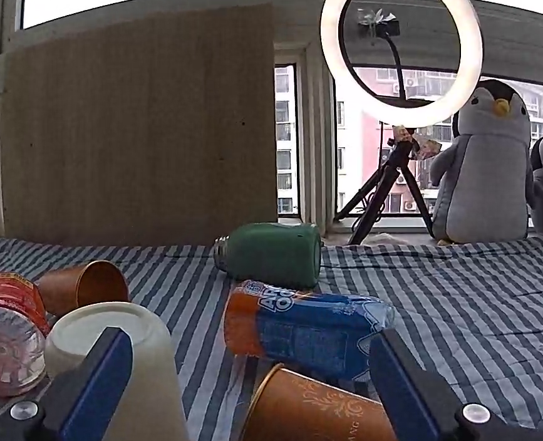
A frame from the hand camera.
[INFO] camera range to the surface at (438, 102) (m): 0.49
[INFO] camera range to the surface at (260, 322) (m): 0.29
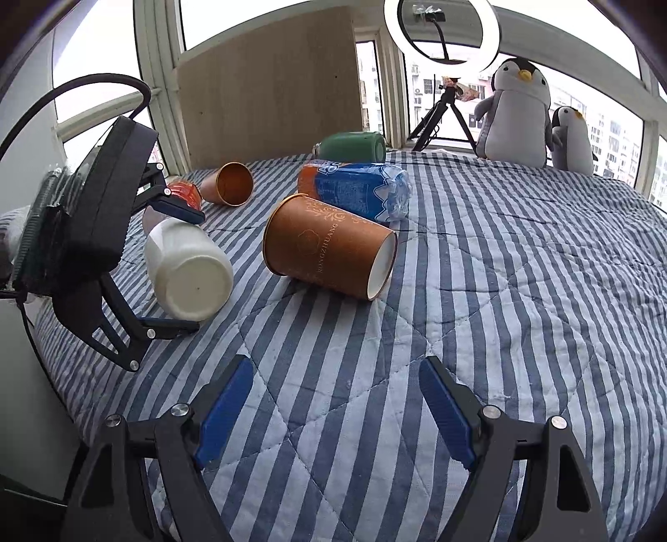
[INFO] camera range to the surface at (476, 285) (m): 0.19
[INFO] camera range to the surface at (308, 109) (m): 0.50
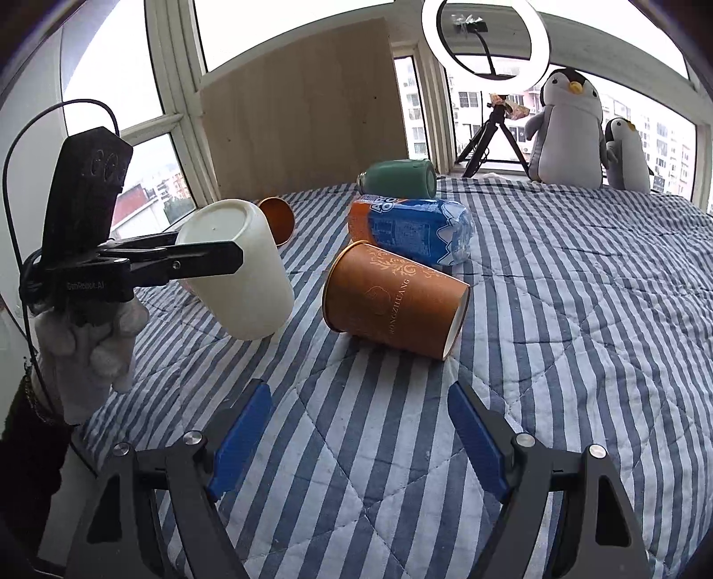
[INFO] camera range to the surface at (402, 513) (m): 0.11
[INFO] camera range to the surface at (330, 292) (m): 0.18
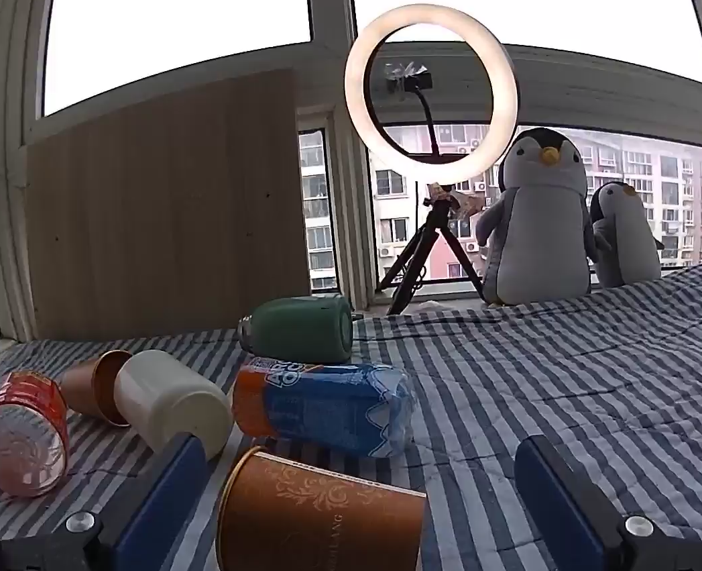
[INFO] camera range to the surface at (557, 418) (m): 0.29
[INFO] camera range to the surface at (647, 237) (m): 0.58
